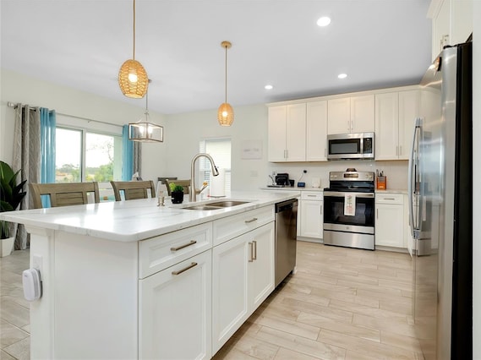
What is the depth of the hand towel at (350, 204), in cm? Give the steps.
Opposite edges: (350, 193), (349, 215)
Physical size: about 35.4 cm
Apparent size = sqrt((350 - 349)^2 + (215 - 193)^2) = 22 px
Focal length: about 240 px
Depth = focal length * physical size / apparent size = 240 * 35.4 / 22 = 386.2 cm
